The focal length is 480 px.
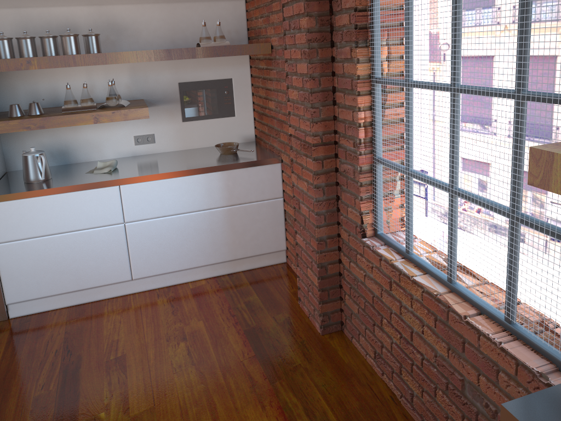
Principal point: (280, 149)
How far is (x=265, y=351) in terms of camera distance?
8.99 ft

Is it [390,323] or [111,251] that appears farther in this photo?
[111,251]

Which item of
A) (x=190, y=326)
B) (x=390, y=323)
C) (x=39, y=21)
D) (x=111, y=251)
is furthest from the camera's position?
(x=39, y=21)

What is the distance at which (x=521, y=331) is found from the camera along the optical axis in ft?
5.26

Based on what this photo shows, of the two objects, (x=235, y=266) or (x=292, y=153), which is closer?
(x=292, y=153)

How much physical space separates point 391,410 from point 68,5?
3410 mm

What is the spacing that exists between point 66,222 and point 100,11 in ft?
5.32

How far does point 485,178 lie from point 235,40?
12.2ft

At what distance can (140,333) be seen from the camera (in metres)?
2.99

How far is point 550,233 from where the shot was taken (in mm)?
1438

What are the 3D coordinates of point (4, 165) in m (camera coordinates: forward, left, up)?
(3.65, 2.09, -0.12)

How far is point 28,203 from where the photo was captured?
3.14m

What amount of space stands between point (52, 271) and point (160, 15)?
6.78ft

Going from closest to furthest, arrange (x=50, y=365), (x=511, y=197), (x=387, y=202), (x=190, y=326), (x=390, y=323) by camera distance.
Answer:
(x=511, y=197)
(x=390, y=323)
(x=387, y=202)
(x=50, y=365)
(x=190, y=326)

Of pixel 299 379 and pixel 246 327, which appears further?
pixel 246 327

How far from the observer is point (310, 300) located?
2.96 metres

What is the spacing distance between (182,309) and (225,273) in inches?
20.5

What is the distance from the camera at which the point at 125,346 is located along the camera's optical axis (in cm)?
287

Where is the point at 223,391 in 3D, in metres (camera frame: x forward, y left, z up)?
(2.44, 0.29, -1.22)

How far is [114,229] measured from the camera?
3.34 metres

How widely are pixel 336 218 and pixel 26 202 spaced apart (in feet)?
6.60

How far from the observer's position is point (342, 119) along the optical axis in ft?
8.37

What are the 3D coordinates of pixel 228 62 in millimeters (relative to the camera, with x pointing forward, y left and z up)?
(4094, 444, 739)
